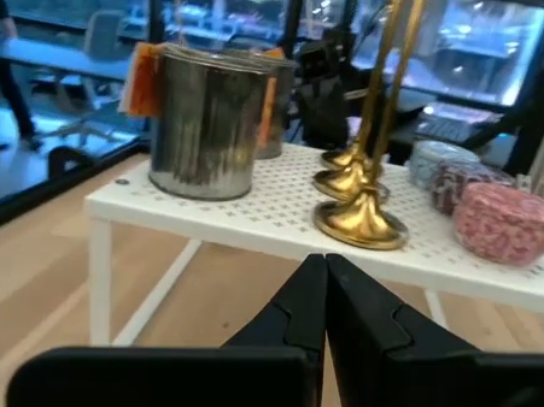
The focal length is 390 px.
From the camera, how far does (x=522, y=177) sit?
689 millimetres

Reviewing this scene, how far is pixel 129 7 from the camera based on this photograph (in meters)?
3.294

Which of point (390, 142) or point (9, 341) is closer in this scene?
point (9, 341)

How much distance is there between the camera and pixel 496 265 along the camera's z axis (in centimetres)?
24.7

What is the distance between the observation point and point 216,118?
246 millimetres

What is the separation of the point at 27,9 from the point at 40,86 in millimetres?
902

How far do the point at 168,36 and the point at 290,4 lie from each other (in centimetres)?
252.0

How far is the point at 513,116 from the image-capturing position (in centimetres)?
67.5

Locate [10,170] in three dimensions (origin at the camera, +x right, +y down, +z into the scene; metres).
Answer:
(-1.721, -0.218, 2.610)

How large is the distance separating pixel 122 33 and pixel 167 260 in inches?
133.77

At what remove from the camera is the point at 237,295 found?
42.8 cm

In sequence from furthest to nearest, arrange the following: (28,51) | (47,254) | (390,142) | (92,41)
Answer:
(92,41), (28,51), (390,142), (47,254)

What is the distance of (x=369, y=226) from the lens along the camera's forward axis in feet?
0.817

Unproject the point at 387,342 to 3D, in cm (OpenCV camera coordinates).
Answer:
(1.8, 2.2, 6.0)

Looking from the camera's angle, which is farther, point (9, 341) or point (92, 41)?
point (92, 41)

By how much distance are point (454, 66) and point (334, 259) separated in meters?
3.739

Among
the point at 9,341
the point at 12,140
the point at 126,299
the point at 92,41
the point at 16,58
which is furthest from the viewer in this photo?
the point at 12,140

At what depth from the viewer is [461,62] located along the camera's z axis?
3.264m

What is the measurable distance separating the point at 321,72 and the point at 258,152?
264 mm

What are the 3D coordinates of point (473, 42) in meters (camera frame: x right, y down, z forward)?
(1.699, -1.357, 3.202)

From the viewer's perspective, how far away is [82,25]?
11.221 ft

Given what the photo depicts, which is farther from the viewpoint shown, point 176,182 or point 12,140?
point 12,140
